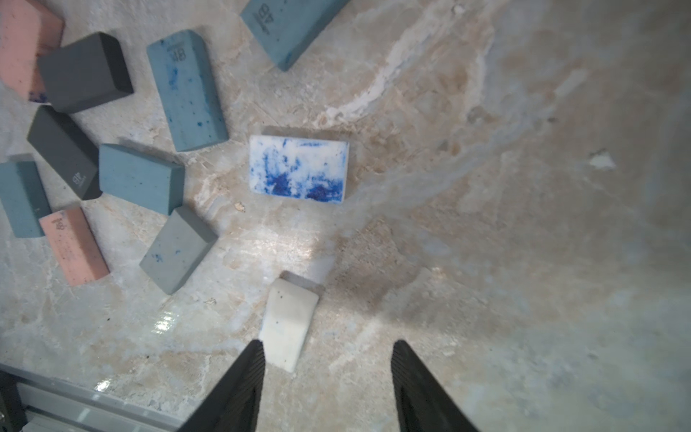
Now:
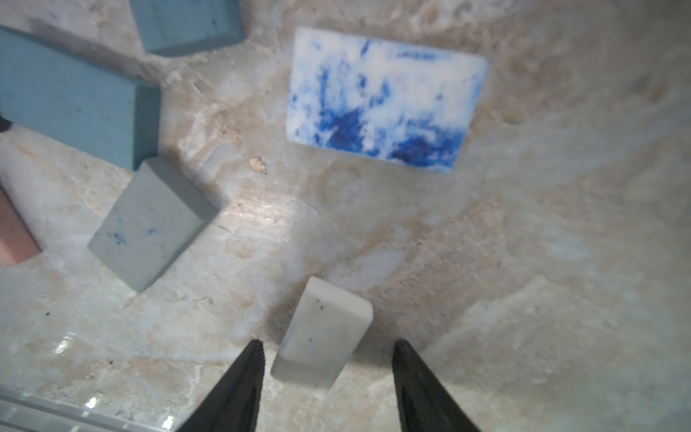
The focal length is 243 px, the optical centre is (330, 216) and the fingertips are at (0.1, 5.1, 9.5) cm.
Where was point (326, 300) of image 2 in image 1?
[284, 292]
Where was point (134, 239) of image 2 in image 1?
[167, 257]
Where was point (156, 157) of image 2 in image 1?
[181, 206]
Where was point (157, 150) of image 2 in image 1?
[182, 202]
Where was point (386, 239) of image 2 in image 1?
[321, 249]
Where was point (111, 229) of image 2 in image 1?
[154, 252]
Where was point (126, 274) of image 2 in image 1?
[161, 282]
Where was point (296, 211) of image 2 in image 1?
[265, 234]
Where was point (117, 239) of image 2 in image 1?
[157, 258]
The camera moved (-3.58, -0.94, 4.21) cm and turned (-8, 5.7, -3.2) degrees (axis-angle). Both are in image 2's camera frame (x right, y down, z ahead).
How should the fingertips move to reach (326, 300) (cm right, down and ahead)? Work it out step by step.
Match in image 1: (284, 292)
Lens distortion: small
Corrected for the turn = (284, 292) rotated by (8, -5.7, 3.2) degrees = (257, 254)
Shift in x = 257 - 326 = -69 px
Pixels from centre = 257 - 330 = -73 px
Depth = (focal length * move right - pixels from centre * move ahead) / shift = (243 * (-3.58) - (-73) * 4.21) / (-69) = (-869.94 - (-307.33)) / (-69) = -562.61 / (-69) = 8.2 cm
Right of the camera ≈ -0.1 cm
Down from the camera ≈ 2.6 cm
Offset = (right, down, depth) - fingertips = (-0.1, 2.6, 8.2) - (0.1, 5.1, 9.5) = (-0.2, -2.5, -1.3) cm
Between the fingers? no
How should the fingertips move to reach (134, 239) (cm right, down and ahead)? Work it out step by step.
Match in image 1: (167, 257)
Lens distortion: small
Corrected for the turn = (167, 257) rotated by (8, -5.7, 3.2) degrees = (130, 214)
Shift in y = 214 - 239 = -25 px
Pixels from centre = 214 - 216 = -2 px
Depth = (focal length * move down - pixels from centre * move ahead) / shift = (243 * (-0.94) - (-2) * 4.21) / (-25) = (-228.42 - (-8.42)) / (-25) = -220 / (-25) = 8.8 cm
Right of the camera = (x - centre x) * depth / focal length = (134 - 330) * 8.8 / 243 = -7.1 cm
Down from the camera = (y - centre y) * depth / focal length = (239 - 216) * 8.8 / 243 = 0.8 cm
Offset = (right, down, depth) - fingertips = (-7.1, 0.8, 8.8) - (0.1, 5.1, 9.5) = (-7.2, -4.3, -0.7) cm
Between the fingers? no
